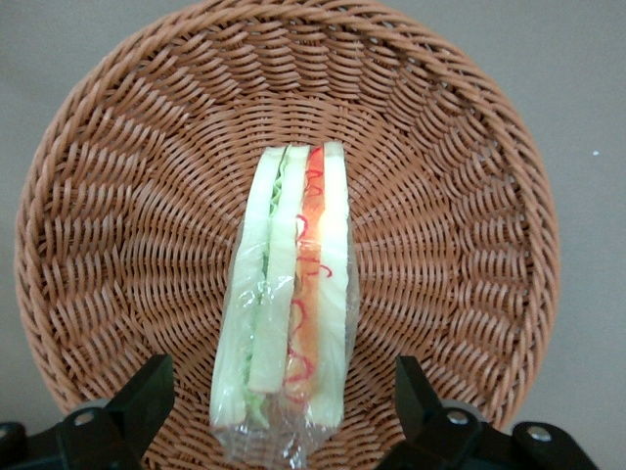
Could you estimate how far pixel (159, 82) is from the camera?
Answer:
212 mm
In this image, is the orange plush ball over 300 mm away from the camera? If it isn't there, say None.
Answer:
None
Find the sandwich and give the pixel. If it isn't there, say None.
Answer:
(291, 295)
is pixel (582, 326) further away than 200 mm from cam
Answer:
Yes
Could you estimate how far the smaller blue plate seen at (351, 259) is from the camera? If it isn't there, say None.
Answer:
None
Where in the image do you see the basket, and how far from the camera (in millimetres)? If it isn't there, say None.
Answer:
(117, 244), 247 mm
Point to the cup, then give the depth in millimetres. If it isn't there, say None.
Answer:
None
